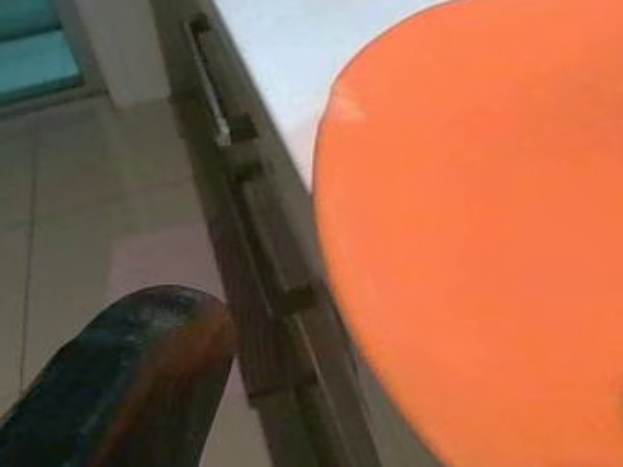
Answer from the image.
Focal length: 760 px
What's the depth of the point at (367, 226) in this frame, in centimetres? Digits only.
15.2
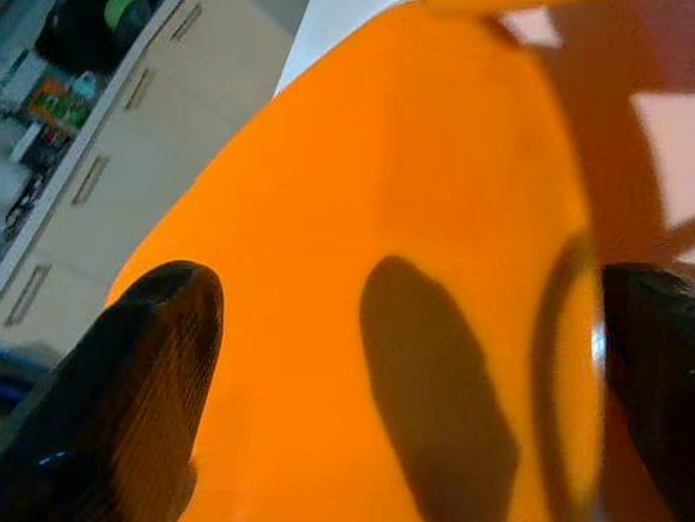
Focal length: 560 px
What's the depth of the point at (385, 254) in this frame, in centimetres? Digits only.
13.8
